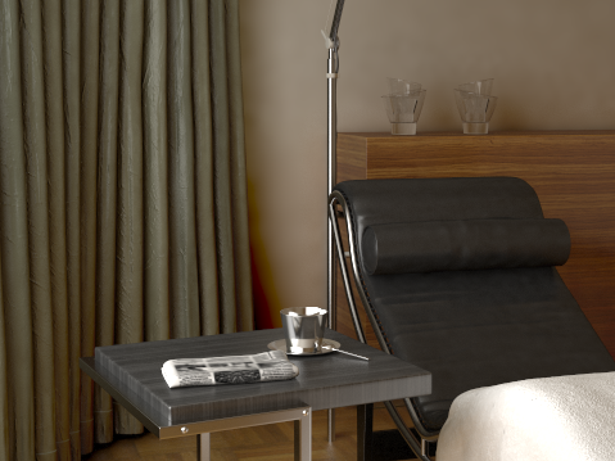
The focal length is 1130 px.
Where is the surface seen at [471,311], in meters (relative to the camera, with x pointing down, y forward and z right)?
(0.21, 2.91, 0.42)

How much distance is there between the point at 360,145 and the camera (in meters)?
3.69

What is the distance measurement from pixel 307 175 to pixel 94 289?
3.53ft

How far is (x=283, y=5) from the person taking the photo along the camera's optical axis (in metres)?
3.95

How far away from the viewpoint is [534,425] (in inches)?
78.6

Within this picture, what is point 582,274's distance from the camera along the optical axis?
12.8 ft

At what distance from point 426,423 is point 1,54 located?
4.40 feet

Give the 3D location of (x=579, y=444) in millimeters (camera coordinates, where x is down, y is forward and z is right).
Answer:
(359, 1892, 457)

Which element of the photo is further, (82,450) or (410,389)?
(82,450)

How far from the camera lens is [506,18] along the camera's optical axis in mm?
4193

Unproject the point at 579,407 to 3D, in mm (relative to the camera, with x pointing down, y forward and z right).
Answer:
(311, 1978, 478)

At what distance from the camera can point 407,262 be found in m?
2.90

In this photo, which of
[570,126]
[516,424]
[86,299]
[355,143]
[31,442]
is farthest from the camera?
[570,126]

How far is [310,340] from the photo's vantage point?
230 cm

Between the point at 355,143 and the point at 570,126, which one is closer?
the point at 355,143

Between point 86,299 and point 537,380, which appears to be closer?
point 537,380

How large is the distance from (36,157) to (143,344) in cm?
74

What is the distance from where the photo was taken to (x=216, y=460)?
10.7 feet

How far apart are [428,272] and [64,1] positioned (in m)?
1.20

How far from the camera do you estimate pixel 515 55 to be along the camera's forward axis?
166 inches

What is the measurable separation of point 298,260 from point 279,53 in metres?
0.74

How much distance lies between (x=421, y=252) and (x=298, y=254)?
122 cm

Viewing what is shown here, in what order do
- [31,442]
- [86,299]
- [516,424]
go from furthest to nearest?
[86,299] > [31,442] > [516,424]
